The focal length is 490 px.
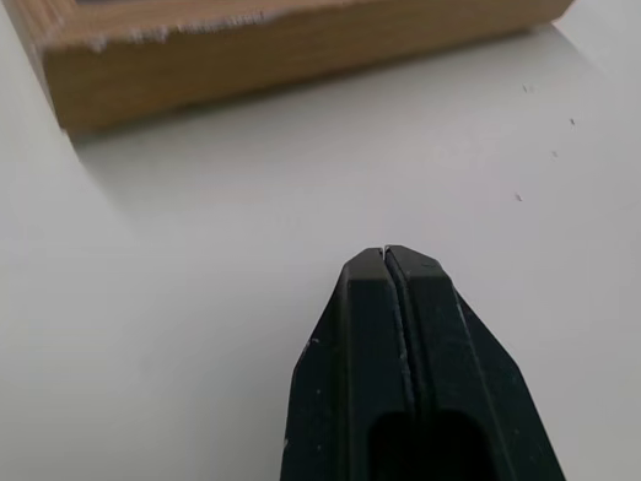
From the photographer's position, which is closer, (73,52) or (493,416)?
(493,416)

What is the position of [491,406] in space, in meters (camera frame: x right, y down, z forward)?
(0.021, 0.020, 0.059)

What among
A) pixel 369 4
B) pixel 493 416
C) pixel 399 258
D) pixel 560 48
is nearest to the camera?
pixel 493 416

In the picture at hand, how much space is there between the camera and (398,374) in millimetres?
61

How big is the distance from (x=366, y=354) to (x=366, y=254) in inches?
1.06

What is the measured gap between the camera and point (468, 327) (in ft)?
0.222

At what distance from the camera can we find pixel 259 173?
122 mm

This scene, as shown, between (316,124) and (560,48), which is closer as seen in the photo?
(316,124)

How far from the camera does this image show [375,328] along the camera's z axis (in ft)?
0.219

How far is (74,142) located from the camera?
11.6 centimetres

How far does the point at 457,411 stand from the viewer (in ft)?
0.188

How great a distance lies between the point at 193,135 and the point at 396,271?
2.82 inches

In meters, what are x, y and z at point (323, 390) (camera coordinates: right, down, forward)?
(0.000, 0.020, 0.064)

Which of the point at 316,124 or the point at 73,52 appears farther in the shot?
the point at 316,124

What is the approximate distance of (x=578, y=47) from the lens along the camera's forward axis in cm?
19.3

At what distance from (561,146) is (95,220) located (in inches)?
5.66

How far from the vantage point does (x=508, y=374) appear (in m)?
0.063

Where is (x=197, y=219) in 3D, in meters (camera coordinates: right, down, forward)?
(-0.028, -0.005, 0.113)

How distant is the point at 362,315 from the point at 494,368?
19 millimetres

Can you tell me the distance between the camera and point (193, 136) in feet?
0.404

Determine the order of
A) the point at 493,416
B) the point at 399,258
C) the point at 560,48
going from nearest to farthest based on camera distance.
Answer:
1. the point at 493,416
2. the point at 399,258
3. the point at 560,48

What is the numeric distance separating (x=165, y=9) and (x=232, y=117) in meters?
0.032
